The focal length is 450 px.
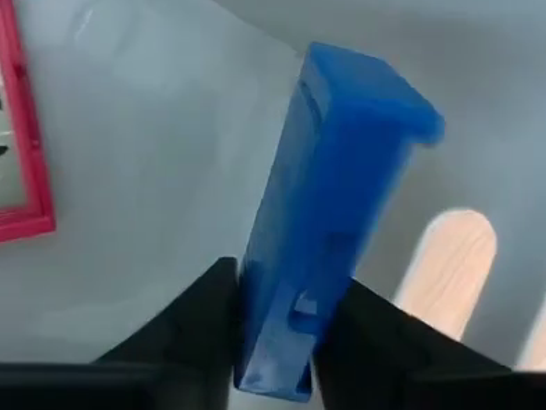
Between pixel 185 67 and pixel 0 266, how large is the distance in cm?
7.8

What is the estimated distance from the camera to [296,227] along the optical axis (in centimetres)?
6.7

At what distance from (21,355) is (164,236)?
5.4 centimetres

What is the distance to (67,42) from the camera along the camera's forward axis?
0.386 feet

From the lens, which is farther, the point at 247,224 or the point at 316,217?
the point at 247,224

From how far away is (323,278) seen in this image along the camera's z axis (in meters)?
0.072

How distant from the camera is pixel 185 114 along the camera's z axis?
13.5 cm

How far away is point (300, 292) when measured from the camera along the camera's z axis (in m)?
0.073

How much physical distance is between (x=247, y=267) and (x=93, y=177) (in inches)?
2.49

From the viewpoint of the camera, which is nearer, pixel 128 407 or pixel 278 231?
pixel 128 407

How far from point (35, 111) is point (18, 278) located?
47 mm

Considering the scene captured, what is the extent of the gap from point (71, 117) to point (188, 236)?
50mm

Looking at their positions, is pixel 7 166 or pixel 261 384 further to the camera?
pixel 7 166

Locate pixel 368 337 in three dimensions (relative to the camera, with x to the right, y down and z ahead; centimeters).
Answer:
(1.4, 2.0, 7.0)

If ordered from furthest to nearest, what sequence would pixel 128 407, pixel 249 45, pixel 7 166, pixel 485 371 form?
1. pixel 249 45
2. pixel 7 166
3. pixel 485 371
4. pixel 128 407

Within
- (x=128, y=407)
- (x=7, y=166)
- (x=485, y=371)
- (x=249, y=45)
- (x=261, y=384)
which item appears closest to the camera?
(x=128, y=407)

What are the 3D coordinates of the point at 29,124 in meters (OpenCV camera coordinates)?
(-0.062, -0.021, 0.109)

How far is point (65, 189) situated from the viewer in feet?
0.405

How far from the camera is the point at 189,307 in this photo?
76 millimetres

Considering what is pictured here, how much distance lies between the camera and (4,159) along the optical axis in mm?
107

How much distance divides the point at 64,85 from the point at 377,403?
11.0 cm

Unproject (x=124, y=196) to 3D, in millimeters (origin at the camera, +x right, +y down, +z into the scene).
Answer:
(-45, -2, 131)

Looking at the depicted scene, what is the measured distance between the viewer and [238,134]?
14.4 centimetres
